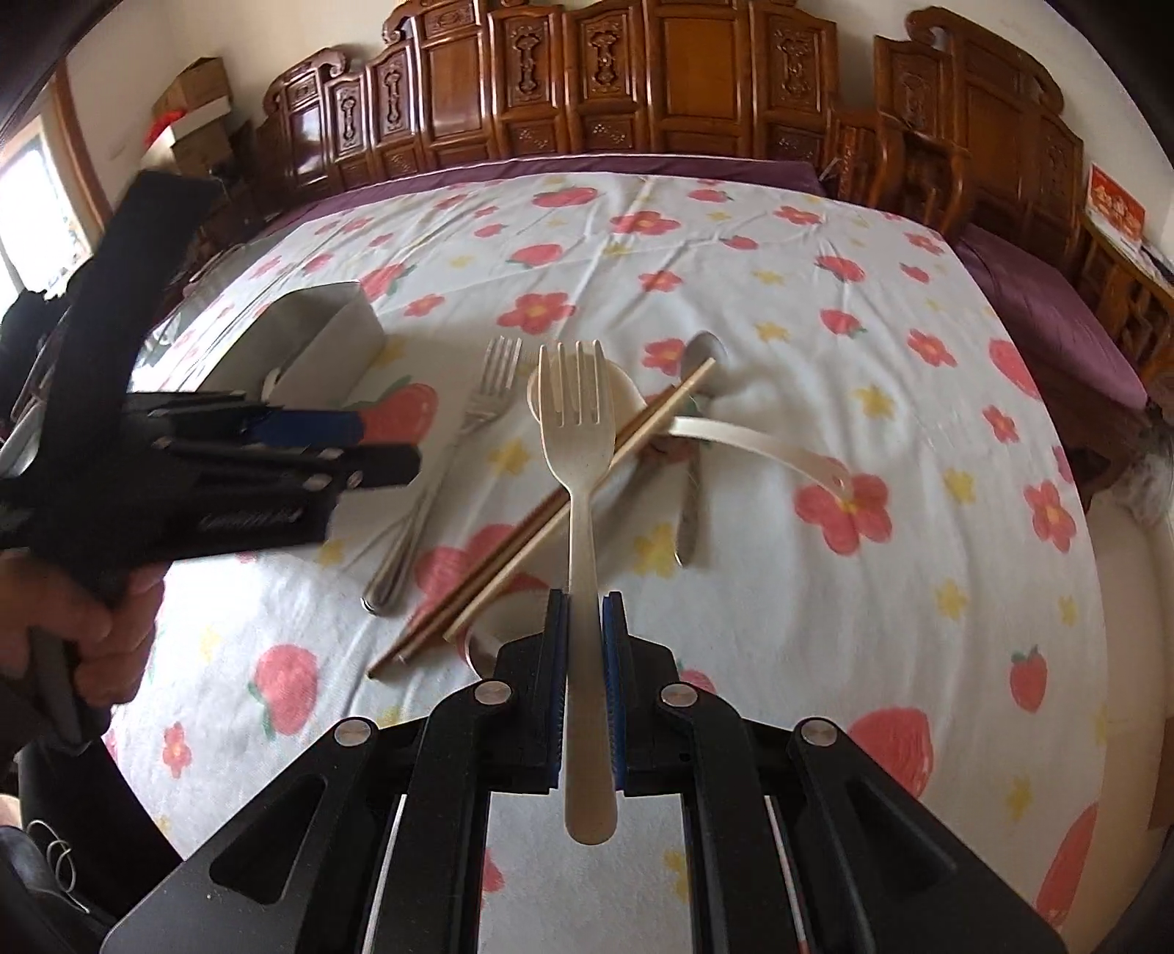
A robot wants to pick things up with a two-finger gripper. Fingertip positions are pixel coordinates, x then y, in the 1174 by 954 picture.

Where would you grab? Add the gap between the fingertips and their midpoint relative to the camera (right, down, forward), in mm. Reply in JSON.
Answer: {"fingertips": [[446, 569], [534, 665]], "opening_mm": 62, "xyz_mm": [-41, 51, 185]}

